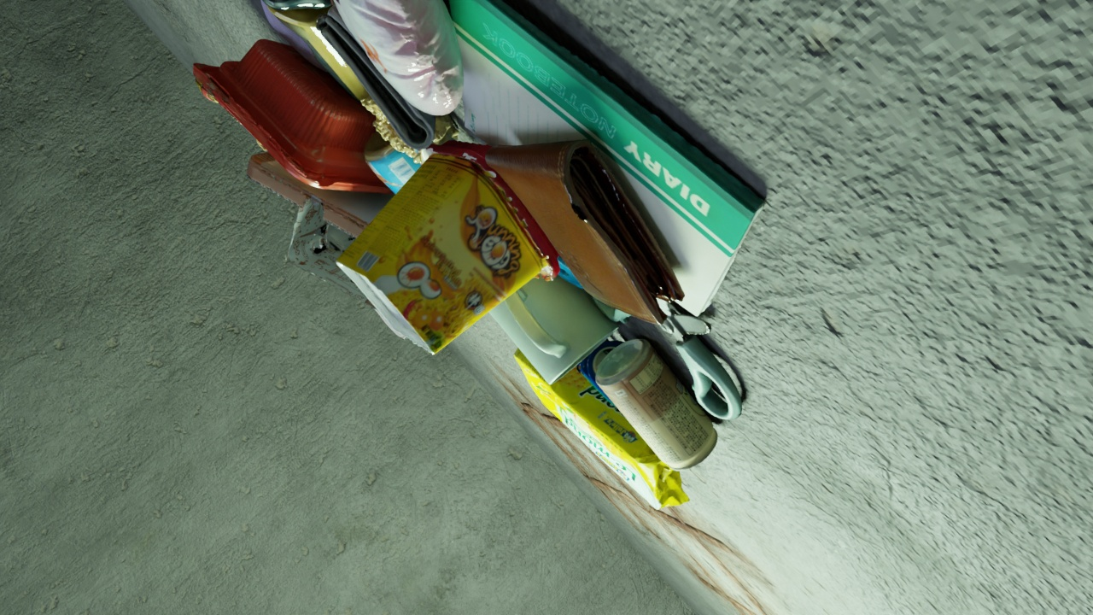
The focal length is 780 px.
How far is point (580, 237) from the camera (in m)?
0.46
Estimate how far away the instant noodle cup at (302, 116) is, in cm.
77.5
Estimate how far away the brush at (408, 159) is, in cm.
65.2
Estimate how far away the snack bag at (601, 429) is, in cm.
93.0
